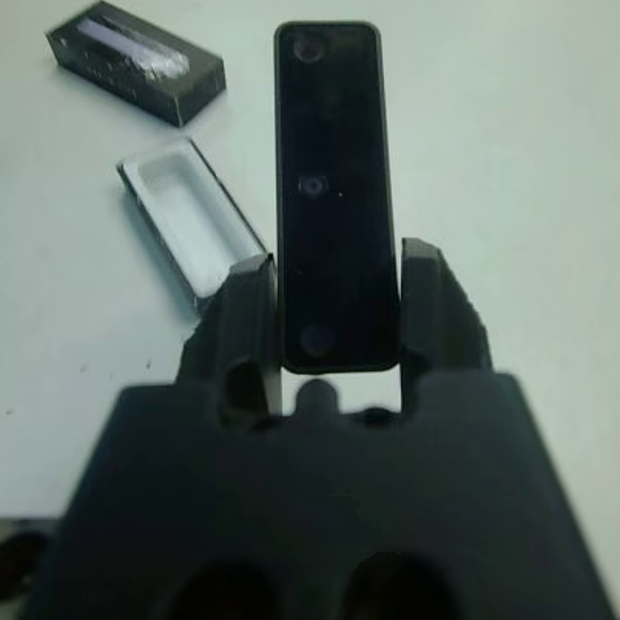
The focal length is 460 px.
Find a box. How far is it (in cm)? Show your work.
Pixel: (127, 56)
Edges: (63, 25), (211, 98)
Apparent size = √((211 − 63)² + (98 − 25)²) = 165 px
Actual size ≈ 11.8 cm
Distance from the camera = focal length × actual size ÷ apparent size = 460 × 11.8 ÷ 165 = 32.9 cm
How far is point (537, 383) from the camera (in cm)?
25.7
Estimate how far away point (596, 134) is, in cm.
36.3
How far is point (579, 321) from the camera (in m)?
0.279
